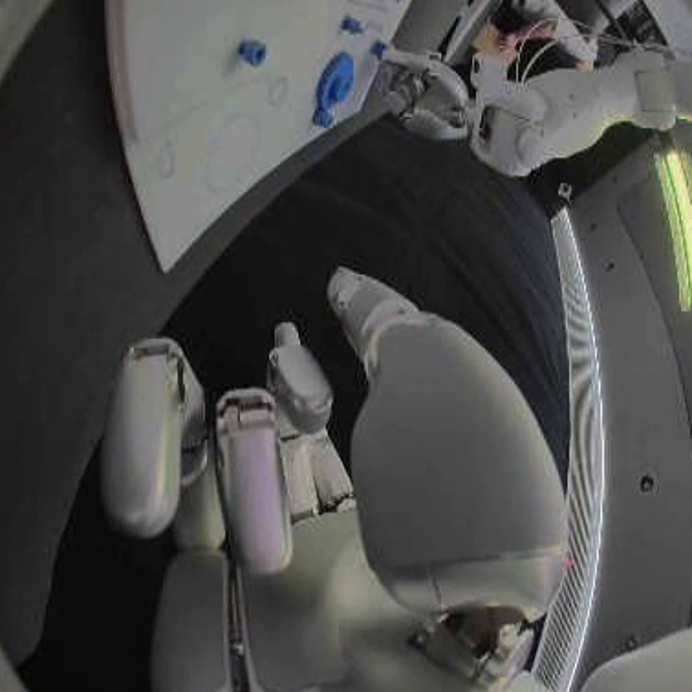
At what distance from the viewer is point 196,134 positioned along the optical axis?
0.434ft

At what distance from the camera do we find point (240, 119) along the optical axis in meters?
0.162

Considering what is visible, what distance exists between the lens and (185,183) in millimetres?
152

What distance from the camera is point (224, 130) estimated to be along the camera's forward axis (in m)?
0.154

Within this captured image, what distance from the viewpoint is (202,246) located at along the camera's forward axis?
0.234 m

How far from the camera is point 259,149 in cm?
21.2

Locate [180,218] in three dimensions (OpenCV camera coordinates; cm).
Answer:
(-13.6, -8.5, 16.9)

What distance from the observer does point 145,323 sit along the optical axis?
0.197m

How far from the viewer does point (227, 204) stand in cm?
22.2

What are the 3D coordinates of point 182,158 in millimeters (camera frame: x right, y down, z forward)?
(-114, -105, 133)

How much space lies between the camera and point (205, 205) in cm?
19.1

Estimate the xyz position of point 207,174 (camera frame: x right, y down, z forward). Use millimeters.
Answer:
(-114, -113, 169)
